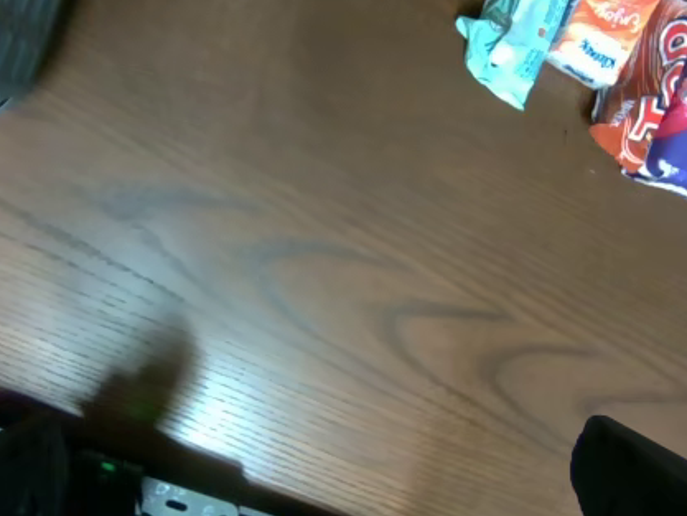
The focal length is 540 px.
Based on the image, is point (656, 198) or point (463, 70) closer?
point (463, 70)

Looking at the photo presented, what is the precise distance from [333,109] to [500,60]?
11.6 centimetres

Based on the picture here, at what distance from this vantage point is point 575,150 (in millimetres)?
412

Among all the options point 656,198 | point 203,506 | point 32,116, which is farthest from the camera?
point 656,198

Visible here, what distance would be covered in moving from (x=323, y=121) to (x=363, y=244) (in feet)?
0.307

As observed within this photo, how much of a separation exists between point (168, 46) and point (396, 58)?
0.515 ft

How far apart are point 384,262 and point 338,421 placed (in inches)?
5.09

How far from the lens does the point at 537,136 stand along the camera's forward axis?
0.405 metres

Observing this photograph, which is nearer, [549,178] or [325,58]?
[325,58]

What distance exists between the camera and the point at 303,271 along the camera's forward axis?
0.394 m

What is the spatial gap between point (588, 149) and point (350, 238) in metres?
0.194

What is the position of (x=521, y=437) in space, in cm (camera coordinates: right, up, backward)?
(14.6, -14.8, -44.7)

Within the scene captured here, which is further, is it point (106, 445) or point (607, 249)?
point (607, 249)

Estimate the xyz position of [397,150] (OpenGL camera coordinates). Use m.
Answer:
(0.039, 0.078, -0.391)

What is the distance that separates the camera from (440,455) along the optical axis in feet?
1.438

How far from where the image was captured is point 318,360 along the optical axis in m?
0.408

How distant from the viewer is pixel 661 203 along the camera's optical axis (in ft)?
1.418

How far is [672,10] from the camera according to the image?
0.373m

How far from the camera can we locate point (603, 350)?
44.6 centimetres

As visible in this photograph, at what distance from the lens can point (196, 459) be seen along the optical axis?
1.329 feet

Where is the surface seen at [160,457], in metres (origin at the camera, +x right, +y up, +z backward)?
(-0.140, -0.152, -0.400)

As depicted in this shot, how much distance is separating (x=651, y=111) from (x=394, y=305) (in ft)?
0.721

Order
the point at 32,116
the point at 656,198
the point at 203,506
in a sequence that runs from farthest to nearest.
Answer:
1. the point at 656,198
2. the point at 203,506
3. the point at 32,116
